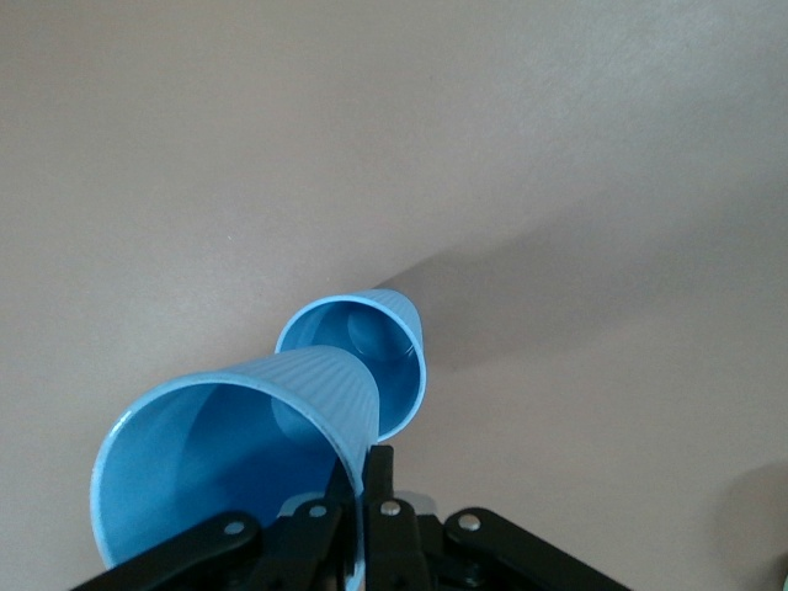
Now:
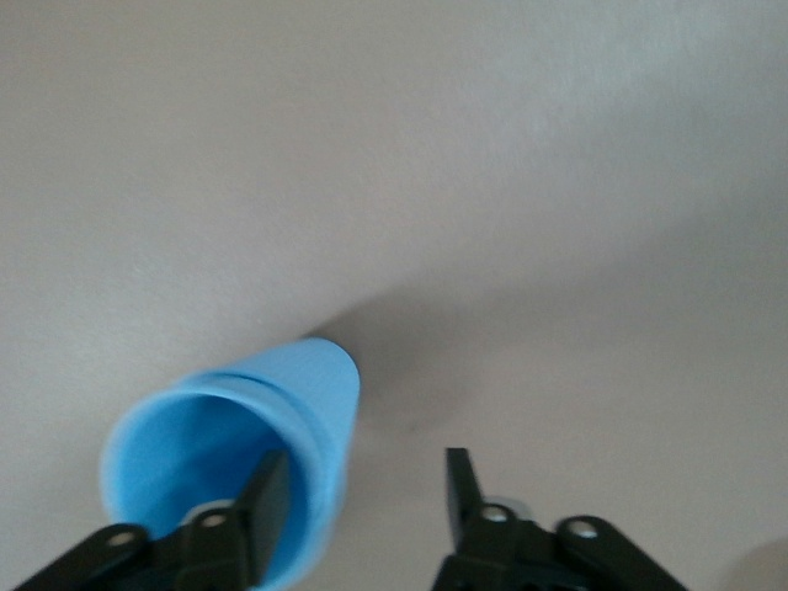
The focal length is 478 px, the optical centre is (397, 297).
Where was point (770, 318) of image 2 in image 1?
[761, 272]
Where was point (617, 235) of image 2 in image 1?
[627, 203]
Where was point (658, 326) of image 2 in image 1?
[662, 281]
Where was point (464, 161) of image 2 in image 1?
[497, 144]
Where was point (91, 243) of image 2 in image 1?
[193, 216]
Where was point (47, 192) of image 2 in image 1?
[159, 176]
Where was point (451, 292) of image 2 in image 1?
[486, 253]
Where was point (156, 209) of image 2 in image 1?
[246, 188]
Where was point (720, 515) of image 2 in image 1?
[718, 444]
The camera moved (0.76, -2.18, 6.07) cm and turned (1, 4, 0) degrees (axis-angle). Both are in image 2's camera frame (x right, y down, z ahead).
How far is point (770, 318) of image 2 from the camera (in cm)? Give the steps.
Same point in image 1: (761, 272)
Lens distortion: small
Without the rotation = (761, 272) rotated by (-1, -4, 0) degrees = (711, 281)
Parallax in x = 711 - 770 = -59 px
Pixels from centre = 711 - 397 = 314 px
Depth = (focal length · move right - pixels from centre · move ahead) / parallax = (478 · 0.76 - 314 · 6.07) / (-59) = (363.28 - 1905.98) / (-59) = -1542.7 / (-59) = 26.1 cm
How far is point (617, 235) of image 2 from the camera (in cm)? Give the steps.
Same point in image 1: (627, 203)
Lens distortion: small
Without the rotation = (627, 203) rotated by (-1, -4, 0) degrees = (587, 214)
Parallax in x = 587 - 617 = -30 px
Pixels from centre = 587 - 397 = 190 px
Depth = (focal length · move right - pixels from centre · move ahead) / parallax = (478 · 0.76 - 190 · 6.07) / (-30) = (363.28 - 1153.3) / (-30) = -790.02 / (-30) = 26.3 cm
